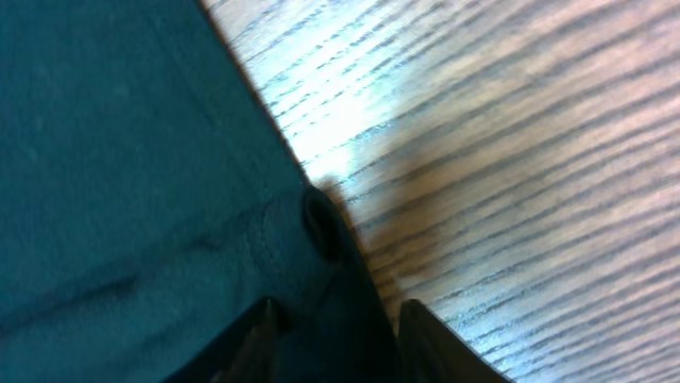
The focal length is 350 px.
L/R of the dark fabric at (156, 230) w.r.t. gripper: Left.
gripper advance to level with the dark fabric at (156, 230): 3.1 centimetres.
